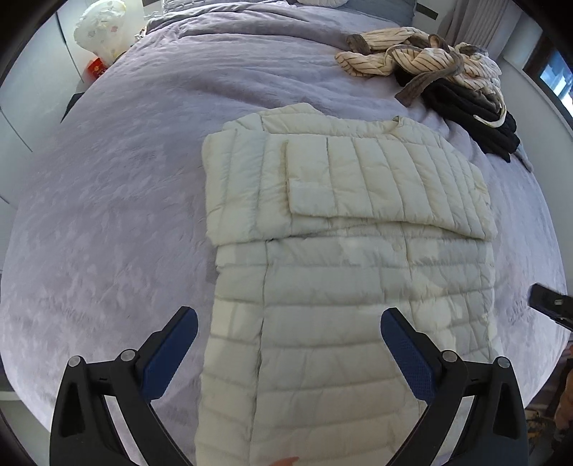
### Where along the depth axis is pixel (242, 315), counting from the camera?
Depth: 20.9 cm.

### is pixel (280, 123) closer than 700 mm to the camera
yes

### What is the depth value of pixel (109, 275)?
Maybe 23.2 cm.

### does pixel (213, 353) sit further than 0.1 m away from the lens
yes

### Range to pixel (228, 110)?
Depth: 35.1 cm.

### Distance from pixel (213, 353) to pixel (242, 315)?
5.1 cm or so.

